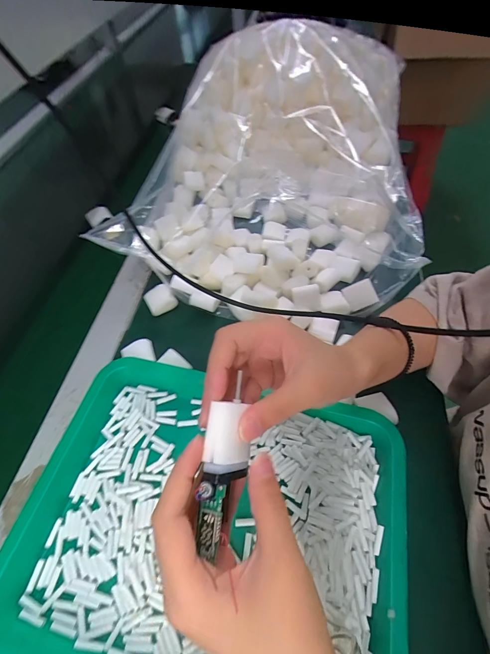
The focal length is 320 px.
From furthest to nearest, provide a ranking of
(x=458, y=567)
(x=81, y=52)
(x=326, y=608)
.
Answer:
(x=81, y=52) → (x=458, y=567) → (x=326, y=608)

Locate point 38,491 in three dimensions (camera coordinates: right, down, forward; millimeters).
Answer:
(-207, 164, 318)

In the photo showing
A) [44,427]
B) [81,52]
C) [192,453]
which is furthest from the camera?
[81,52]

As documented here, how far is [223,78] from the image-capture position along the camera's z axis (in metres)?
0.53

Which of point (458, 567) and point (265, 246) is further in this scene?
point (265, 246)

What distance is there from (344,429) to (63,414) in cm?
31.6

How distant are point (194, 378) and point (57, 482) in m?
0.17

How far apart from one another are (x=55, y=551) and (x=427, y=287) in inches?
17.67

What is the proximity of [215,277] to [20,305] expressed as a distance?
125.4 centimetres

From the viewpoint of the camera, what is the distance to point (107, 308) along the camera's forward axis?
460 millimetres

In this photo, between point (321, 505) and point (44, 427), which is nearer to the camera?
point (321, 505)

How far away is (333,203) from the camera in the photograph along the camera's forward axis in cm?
50.5

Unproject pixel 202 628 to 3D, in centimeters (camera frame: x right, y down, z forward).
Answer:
(-1.9, 13.2, 14.0)

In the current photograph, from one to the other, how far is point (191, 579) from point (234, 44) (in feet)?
2.22

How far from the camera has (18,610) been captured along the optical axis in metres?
0.27

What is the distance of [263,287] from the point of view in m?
0.43

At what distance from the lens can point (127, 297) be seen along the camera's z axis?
18.14 inches

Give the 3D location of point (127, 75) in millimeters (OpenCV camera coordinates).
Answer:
(-392, -839, 1061)

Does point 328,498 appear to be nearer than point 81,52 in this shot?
Yes

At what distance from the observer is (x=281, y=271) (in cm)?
43.5

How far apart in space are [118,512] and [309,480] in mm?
186

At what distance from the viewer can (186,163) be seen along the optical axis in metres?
0.56

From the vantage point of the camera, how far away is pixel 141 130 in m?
1.22
